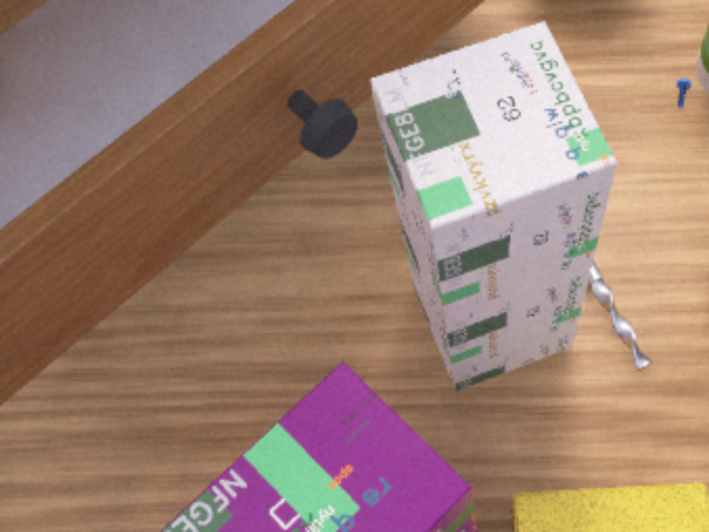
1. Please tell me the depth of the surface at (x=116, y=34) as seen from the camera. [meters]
0.501
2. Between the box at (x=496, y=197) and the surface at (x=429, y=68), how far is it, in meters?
0.061
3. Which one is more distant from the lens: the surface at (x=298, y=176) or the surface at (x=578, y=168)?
surface at (x=298, y=176)
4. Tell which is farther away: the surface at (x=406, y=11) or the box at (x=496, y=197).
surface at (x=406, y=11)
